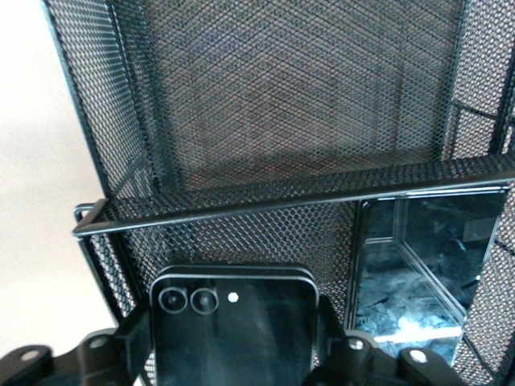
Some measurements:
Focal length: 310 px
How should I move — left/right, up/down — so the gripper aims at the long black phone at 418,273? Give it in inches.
3.7 in to the right, 0.7 in up.
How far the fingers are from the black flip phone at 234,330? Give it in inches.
~0.9 in.
